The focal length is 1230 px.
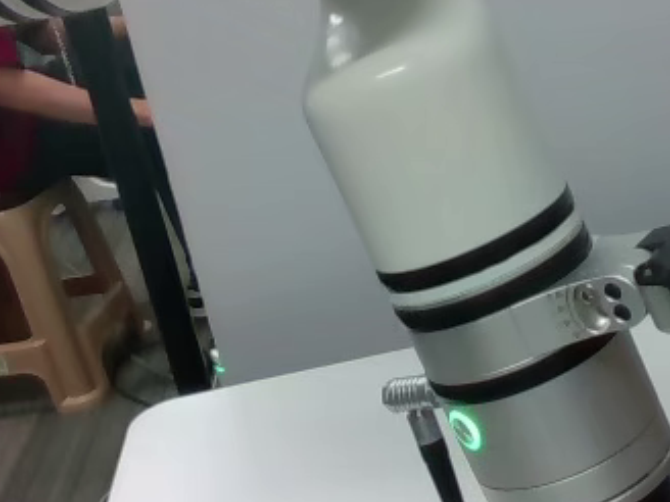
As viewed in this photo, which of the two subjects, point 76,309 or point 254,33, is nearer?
point 254,33

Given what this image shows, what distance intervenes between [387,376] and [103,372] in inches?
72.42

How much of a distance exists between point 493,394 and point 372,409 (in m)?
0.390

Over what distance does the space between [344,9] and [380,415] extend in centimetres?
40.7

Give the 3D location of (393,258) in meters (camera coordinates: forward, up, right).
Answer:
(0.345, -0.002, 0.016)

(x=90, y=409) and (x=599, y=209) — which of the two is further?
(x=90, y=409)

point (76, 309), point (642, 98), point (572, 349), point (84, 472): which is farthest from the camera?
point (76, 309)

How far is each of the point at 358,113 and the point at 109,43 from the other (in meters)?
0.896

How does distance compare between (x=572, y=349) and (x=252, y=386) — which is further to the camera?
(x=252, y=386)

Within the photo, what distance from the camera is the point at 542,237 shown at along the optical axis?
1.093 ft

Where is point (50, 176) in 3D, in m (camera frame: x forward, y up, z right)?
(2.479, 0.146, -0.552)

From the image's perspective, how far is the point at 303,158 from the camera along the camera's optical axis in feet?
2.790

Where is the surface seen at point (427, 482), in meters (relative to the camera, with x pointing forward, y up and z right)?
(0.643, -0.121, 0.048)

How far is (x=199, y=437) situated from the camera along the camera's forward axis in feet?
2.442

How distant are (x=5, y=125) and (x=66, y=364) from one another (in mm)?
474

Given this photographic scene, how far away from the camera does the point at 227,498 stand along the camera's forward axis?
0.675 meters

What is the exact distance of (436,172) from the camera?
0.332m

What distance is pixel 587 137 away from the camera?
2.824ft

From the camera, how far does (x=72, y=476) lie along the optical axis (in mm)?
2227

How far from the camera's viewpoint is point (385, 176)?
0.337 metres

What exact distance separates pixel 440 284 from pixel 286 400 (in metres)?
0.435

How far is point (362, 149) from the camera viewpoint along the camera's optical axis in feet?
1.110

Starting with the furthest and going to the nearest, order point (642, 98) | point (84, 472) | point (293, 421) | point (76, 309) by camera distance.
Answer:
1. point (76, 309)
2. point (84, 472)
3. point (642, 98)
4. point (293, 421)
